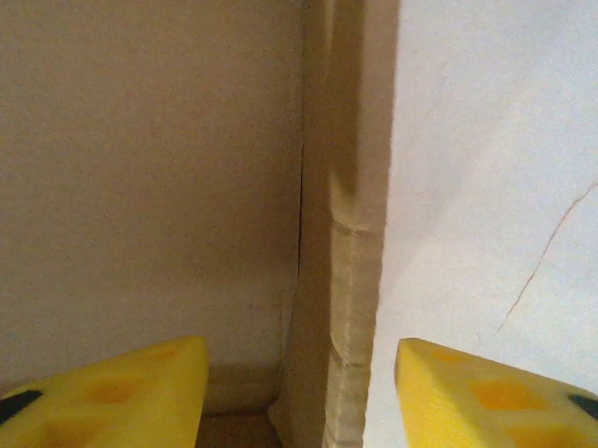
Question: Is point (261,416) less than 80 millimeters out from the lens?
Answer: No.

Question: Is point (489,208) less than 63 millimeters out from the lens?
Answer: No.

Question: Is point (209,145) less than 70 millimeters out from the lens?
Answer: No.

Question: Is point (413,18) less than 70 millimeters out from the lens?
Answer: No.

Question: Is point (154,224) less than 50 millimeters out from the lens?
Answer: No.

Question: Is point (396,220) less than 83 millimeters out from the lens?
Answer: No.

Question: does the camera sit more than 100 millimeters from point (587,330)
Answer: Yes.

Question: If you measured straight from point (396,220) to point (209,145) with a ruler, what would you get? Use millimeters. Leave out the unit.
Answer: 73

